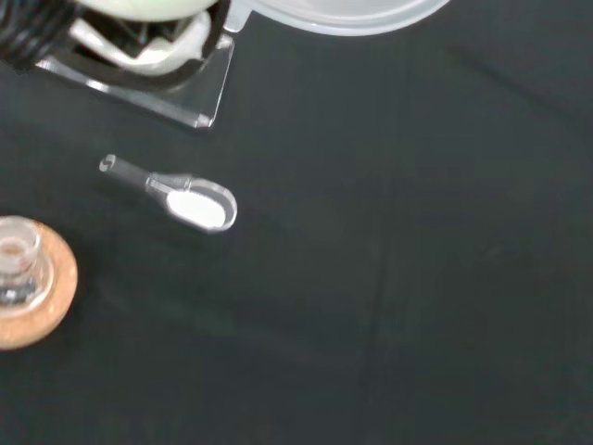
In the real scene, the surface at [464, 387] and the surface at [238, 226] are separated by 0.246 m, point to point.
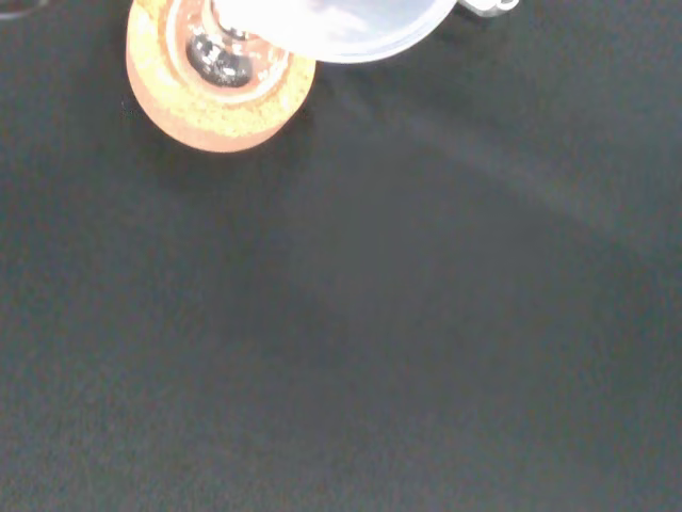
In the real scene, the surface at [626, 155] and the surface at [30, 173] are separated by 0.315 m, point to point.
